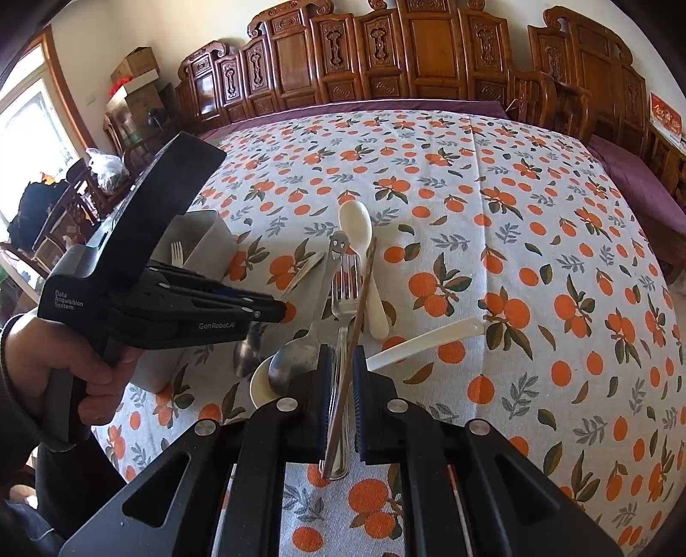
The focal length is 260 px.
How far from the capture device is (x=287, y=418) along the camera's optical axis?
2.88 inches

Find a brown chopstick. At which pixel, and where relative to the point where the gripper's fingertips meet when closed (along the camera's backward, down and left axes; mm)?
(362, 291), offset (-88, -34, -16)

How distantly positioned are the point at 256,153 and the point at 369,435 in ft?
1.90

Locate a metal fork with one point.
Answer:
(343, 300)

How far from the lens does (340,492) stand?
13.5 centimetres

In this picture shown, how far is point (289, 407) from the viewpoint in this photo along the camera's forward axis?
78 millimetres

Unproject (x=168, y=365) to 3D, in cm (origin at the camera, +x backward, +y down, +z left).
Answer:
(-20.6, 7.3, 16.6)

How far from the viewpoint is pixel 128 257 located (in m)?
0.09

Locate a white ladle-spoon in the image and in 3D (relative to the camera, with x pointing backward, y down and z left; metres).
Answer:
[424, 340], at (-0.164, 0.033, -0.054)

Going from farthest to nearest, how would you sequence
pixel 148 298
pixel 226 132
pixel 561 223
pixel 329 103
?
pixel 226 132
pixel 329 103
pixel 561 223
pixel 148 298

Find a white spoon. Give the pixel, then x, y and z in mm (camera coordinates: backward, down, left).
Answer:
(358, 226), at (-262, -63, -17)

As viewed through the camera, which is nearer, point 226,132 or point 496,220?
point 496,220

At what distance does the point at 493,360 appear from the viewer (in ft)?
0.55

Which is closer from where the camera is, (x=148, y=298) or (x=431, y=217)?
(x=148, y=298)

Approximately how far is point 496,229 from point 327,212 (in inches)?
7.60

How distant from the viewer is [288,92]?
1.11 metres

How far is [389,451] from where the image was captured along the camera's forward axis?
0.07 meters

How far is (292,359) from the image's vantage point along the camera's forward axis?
0.565ft

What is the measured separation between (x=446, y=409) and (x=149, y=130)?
2148 mm

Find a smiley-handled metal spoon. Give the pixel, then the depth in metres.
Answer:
[299, 355], 0.175 metres

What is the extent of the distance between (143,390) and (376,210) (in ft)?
1.08

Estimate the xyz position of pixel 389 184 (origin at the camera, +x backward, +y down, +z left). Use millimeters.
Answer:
(-318, -135, -62)
